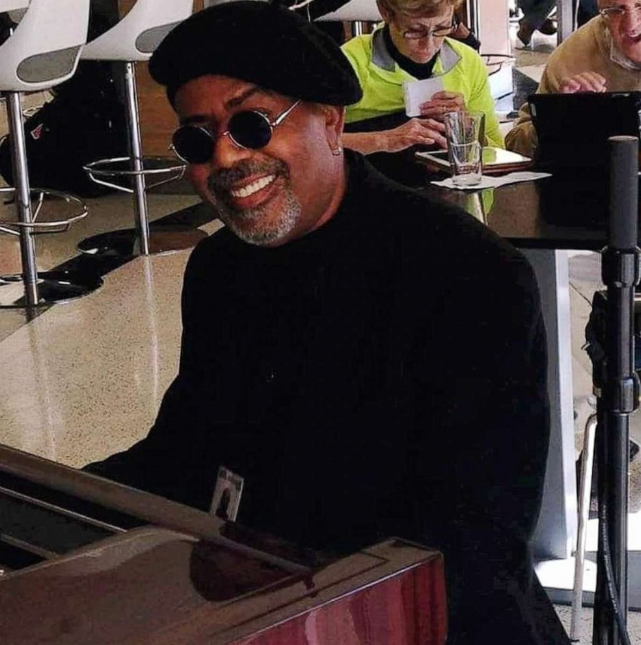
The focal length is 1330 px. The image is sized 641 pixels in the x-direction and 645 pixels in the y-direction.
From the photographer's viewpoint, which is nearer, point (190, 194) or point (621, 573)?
point (621, 573)

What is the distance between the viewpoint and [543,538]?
2586mm

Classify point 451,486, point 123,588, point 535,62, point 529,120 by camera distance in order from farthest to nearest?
point 535,62 > point 529,120 > point 451,486 > point 123,588

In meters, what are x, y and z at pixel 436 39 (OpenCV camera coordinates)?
(0.28, -0.69, 3.22)

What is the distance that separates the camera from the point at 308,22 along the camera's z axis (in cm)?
150

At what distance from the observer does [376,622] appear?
2.68 ft

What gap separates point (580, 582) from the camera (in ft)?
7.74

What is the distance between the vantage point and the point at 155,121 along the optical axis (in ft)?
19.5

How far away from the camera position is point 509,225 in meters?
2.14

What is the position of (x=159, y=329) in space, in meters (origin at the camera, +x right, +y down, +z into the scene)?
(-0.49, 0.02, 4.02)

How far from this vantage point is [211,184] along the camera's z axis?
4.91ft

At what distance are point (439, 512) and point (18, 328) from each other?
9.74 feet

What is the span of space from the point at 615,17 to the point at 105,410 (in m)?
1.59

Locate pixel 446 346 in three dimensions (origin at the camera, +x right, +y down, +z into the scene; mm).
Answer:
(129, 25, 1362)

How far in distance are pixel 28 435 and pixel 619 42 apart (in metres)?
1.69

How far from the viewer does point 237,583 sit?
81 centimetres

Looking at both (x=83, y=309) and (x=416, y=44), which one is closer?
(x=416, y=44)

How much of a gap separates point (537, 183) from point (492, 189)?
0.32 feet

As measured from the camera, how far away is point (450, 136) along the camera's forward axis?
246 cm

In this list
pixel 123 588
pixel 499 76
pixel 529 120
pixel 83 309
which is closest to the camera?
pixel 123 588

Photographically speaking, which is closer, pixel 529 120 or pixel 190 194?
pixel 529 120

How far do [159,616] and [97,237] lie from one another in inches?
175

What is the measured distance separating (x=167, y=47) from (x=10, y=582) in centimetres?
81
